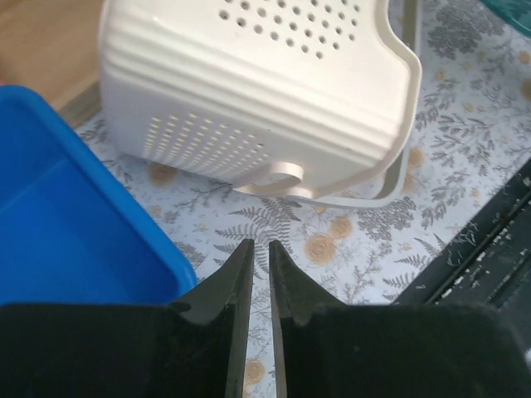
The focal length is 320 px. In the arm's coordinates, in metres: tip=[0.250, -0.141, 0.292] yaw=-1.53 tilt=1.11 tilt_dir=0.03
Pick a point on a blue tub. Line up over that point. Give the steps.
Blue tub: at (80, 244)
Where the gripper would land: (258, 266)
Offset right in the image: about -0.233 m
Offset up in the image: about 0.028 m
Image right, in the arm's axes = (cos(yaw), sin(yaw)) = (cos(-1.53), sin(-1.53)) = (0.041, -0.999)
Image up, in the arm's axes = (-sin(yaw), cos(yaw)) = (0.999, 0.041)
Move = offset right * image right + offset up * image up = -0.233 * (0.041, -0.999) + 0.028 * (0.999, 0.041) = (0.018, 0.234) m
Target = tip + move = (0.250, -0.141) + (0.018, 0.234) = (0.268, 0.093) m
Length of the move = sqrt(0.018^2 + 0.234^2) = 0.235 m
Lined up to begin with (within 0.02 m)? 0.235 >= 0.02, so no
